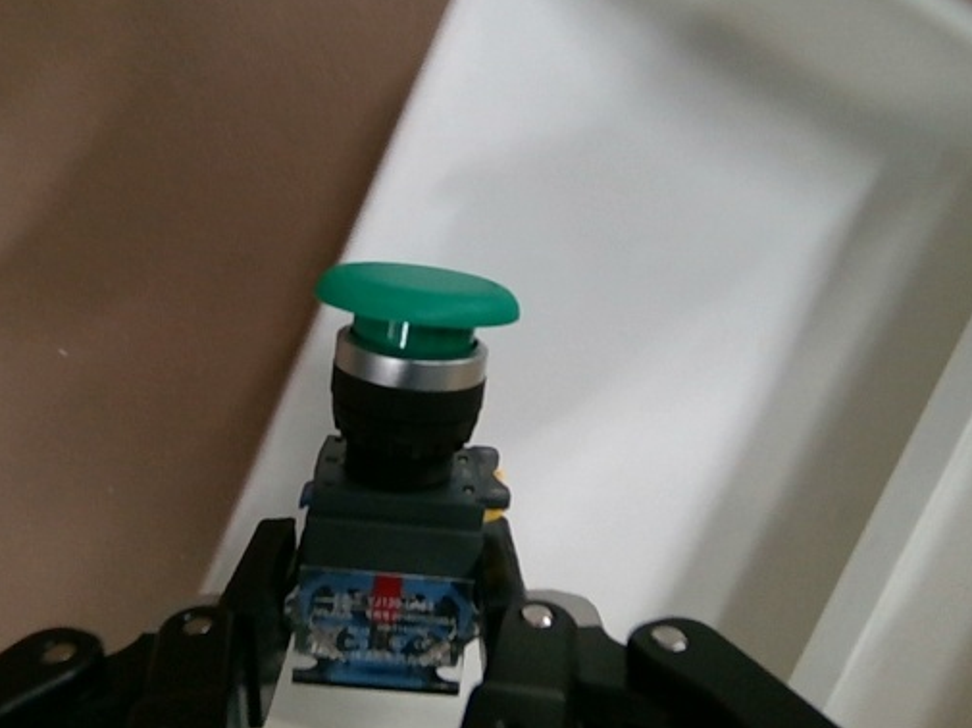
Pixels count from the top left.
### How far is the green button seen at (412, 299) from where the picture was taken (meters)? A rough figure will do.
about 0.13 m

